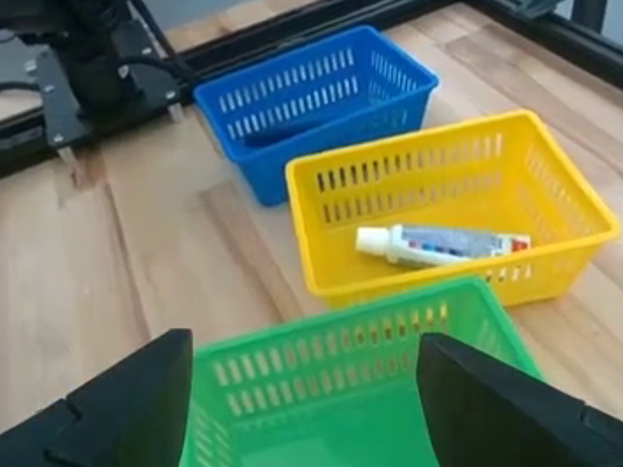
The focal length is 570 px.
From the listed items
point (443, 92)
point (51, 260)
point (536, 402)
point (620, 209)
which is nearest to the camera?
point (536, 402)

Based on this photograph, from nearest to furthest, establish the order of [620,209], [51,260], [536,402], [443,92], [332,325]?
[536,402] → [332,325] → [620,209] → [51,260] → [443,92]

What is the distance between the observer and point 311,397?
0.294 meters

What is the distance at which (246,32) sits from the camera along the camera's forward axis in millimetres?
600

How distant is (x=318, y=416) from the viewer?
0.292 m

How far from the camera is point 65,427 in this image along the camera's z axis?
0.064 m

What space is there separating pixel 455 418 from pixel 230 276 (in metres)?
0.294

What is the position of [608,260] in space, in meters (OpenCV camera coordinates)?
(0.170, 0.016, 0.341)

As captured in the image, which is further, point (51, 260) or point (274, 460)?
point (51, 260)

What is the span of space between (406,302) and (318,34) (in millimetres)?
381

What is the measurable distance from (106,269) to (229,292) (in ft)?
0.327

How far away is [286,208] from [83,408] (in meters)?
0.348

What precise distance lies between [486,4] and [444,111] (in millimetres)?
165

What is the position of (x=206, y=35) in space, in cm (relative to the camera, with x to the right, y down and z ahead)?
(-11.9, -22.0, 63.5)

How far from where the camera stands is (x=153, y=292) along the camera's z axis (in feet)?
1.228

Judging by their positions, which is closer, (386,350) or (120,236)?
(386,350)

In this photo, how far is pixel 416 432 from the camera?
280 millimetres

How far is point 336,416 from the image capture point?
0.954 ft

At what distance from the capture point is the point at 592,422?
0.072 metres

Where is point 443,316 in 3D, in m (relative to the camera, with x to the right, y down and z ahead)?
(0.064, 0.041, 0.285)

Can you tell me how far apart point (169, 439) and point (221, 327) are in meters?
0.263

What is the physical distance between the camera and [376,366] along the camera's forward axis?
29.3cm
